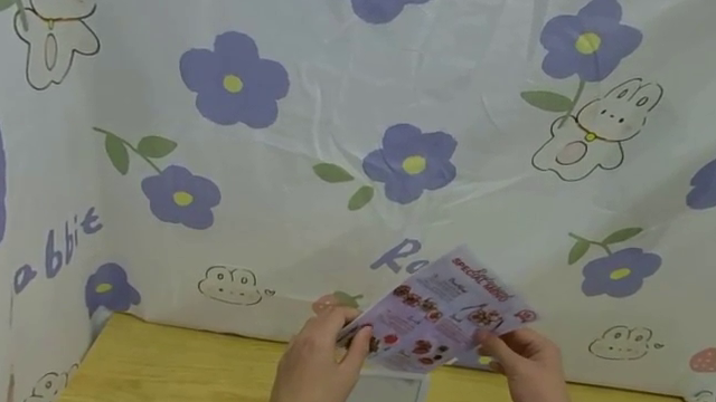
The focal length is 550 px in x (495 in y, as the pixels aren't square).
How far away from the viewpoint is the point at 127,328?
0.879m

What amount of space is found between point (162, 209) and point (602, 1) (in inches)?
22.99

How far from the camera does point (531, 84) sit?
580 mm

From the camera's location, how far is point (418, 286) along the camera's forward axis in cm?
56.4

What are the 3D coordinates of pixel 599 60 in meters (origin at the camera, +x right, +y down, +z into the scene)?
(0.248, -0.160, 0.558)

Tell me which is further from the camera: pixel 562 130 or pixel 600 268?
pixel 600 268

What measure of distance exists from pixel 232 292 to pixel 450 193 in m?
0.368

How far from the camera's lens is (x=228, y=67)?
0.605 m

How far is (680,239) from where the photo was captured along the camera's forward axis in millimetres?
721

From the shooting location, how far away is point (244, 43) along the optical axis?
0.589 m

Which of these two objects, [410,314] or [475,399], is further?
[475,399]

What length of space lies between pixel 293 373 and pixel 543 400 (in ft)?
0.802

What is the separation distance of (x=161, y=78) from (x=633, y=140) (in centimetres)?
55.2

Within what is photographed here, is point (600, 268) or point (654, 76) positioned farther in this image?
point (600, 268)

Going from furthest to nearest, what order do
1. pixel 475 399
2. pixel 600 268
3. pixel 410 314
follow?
pixel 475 399, pixel 600 268, pixel 410 314

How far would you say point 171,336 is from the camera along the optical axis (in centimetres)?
88.4

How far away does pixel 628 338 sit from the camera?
0.839 metres

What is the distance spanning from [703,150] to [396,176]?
0.368 m

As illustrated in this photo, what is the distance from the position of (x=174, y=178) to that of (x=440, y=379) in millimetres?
555

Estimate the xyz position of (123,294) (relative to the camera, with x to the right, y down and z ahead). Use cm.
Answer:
(-36.2, 16.2, 86.1)

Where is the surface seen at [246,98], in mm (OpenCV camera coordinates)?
(-123, -126, 621)

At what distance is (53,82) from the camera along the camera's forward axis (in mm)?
593

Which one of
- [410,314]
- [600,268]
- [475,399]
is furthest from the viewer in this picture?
[475,399]
